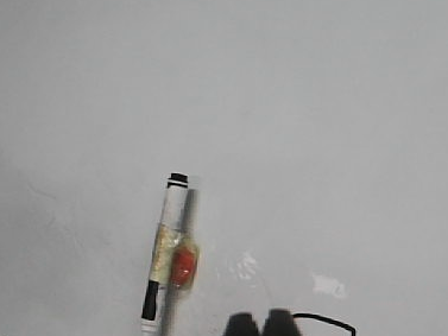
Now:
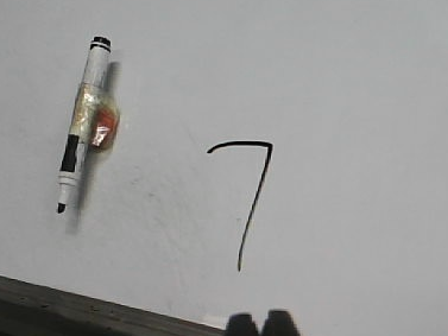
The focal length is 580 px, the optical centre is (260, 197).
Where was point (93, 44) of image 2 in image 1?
[170, 182]
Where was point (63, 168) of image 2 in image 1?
[144, 314]
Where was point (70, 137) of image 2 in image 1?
[150, 282]
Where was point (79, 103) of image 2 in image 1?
[158, 247]
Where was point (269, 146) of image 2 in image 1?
[352, 331]
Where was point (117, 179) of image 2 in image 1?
[196, 324]
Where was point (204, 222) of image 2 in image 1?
out of view
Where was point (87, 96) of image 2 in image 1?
[165, 240]
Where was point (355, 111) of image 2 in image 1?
out of view
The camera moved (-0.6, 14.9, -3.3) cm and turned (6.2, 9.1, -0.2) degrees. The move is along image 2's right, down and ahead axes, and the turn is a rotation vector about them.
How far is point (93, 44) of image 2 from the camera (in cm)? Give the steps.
Same point in image 1: (170, 182)
Lens distortion: small
With the camera's turn undone = (170, 182) rotated by (-6.2, -9.1, 0.2) degrees = (72, 245)
Parallax in y = 245 − 44 = 201 px
Pixels from centre = 245 − 197 = 48 px
Depth = (focal length × move down − pixels from centre × move ahead) ÷ parallax = (580 × 14.9 − 48 × (-3.3)) ÷ 201 = (8642 − (-158.4)) ÷ 201 = 8800.4 ÷ 201 = 43.8 cm
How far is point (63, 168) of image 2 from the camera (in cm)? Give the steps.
Same point in image 1: (144, 314)
Lens distortion: small
With the camera's turn undone = (144, 314) rotated by (-6.2, -9.1, 0.2) degrees = (39, 388)
Parallax in y = 388 − 168 = 220 px
Pixels from centre = 388 − 197 = 191 px
Depth = (focal length × move down − pixels from centre × move ahead) ÷ parallax = (580 × 14.9 − 191 × (-3.3)) ÷ 220 = (8642 − (-630.3)) ÷ 220 = 9272.3 ÷ 220 = 42.1 cm
